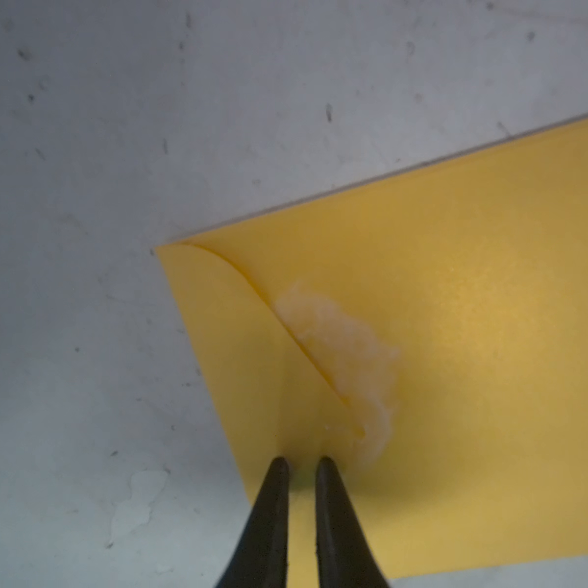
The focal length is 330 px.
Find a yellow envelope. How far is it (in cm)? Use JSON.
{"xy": [417, 319], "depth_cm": 8.2}
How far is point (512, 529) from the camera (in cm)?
9.5
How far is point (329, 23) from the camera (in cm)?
6.8
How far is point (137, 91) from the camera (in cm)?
7.5
